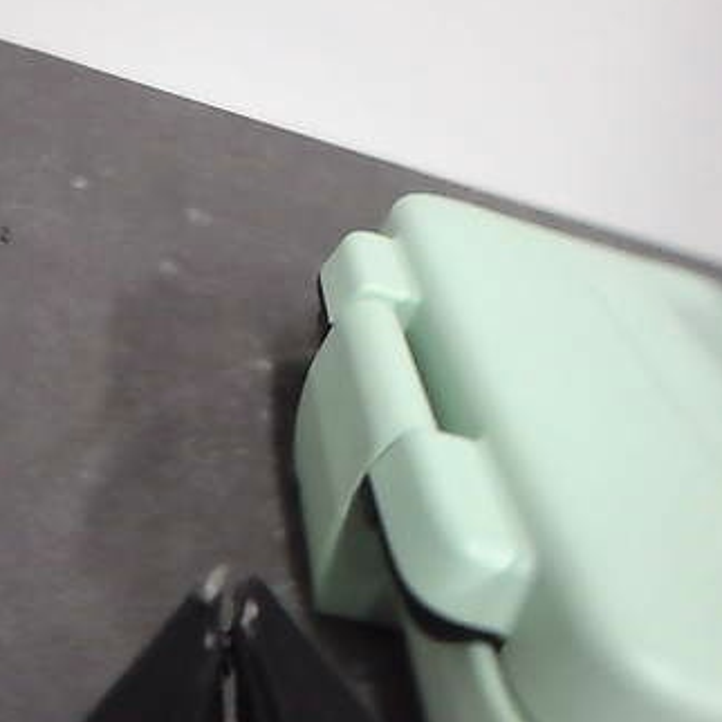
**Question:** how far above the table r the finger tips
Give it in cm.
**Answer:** 12.3

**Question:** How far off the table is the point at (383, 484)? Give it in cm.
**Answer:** 6.4

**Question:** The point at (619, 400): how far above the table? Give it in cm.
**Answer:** 8.7

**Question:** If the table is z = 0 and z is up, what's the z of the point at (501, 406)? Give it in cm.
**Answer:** 8.4

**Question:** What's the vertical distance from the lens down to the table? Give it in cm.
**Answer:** 20.9

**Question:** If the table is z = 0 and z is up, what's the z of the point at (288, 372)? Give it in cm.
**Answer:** 0.0

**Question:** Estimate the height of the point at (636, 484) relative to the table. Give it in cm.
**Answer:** 8.7

